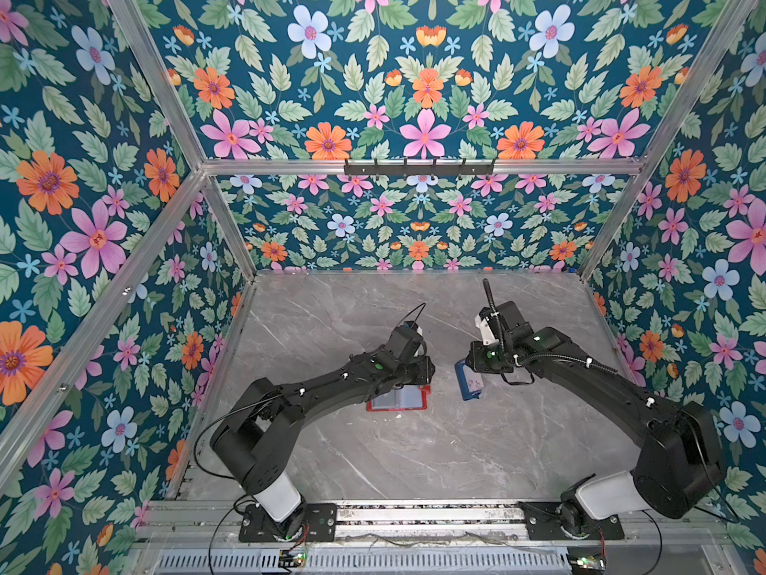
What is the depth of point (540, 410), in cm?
92.1
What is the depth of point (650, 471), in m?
0.45
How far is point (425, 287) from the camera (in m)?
1.21
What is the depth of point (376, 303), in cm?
115.4
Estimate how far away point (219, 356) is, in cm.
108.4
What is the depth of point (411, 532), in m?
0.75
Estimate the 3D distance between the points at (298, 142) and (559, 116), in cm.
65.9
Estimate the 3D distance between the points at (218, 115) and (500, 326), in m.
0.84
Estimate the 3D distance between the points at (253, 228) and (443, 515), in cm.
98.0
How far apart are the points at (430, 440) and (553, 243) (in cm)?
75.9
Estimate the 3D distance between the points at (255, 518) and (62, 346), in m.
0.50
